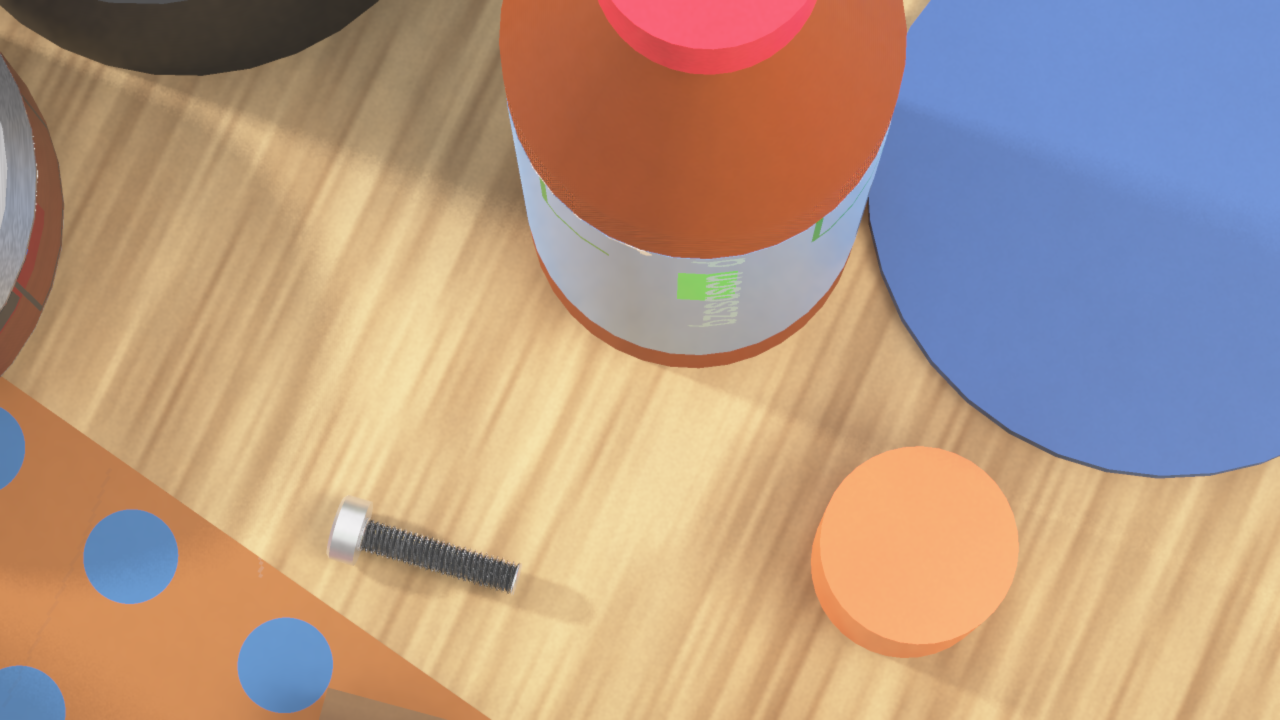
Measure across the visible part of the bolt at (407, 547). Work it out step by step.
Actual span ≈ 3.2 cm
Edges: (333, 525), (517, 580)
Span in pixels = √((517 - 333)² + (580 - 525)²) = 192 px
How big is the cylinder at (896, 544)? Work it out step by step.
Actual span ≈ 3.2 cm
Edges: (826, 509), (1003, 597)
Span in pixels = √((1003 - 826)² + (597 - 509)²) = 198 px
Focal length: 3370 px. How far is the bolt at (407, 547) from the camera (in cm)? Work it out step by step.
Distance = focal length · actual span / span in pixels = 3370 · 3.2 / 192 = 56.2 cm
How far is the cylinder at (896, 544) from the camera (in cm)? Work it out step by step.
Distance = focal length · actual span / span in pixels = 3370 · 3.2 / 198 = 54.5 cm
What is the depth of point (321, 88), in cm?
59.0
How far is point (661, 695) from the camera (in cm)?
57.3
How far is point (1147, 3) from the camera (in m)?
0.59
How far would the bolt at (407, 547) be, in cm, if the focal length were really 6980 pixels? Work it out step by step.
Distance = focal length · actual span / span in pixels = 6980 · 3.2 / 192 = 116.3 cm
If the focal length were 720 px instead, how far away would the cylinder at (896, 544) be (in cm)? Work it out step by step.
Distance = focal length · actual span / span in pixels = 720 · 3.2 / 198 = 11.6 cm
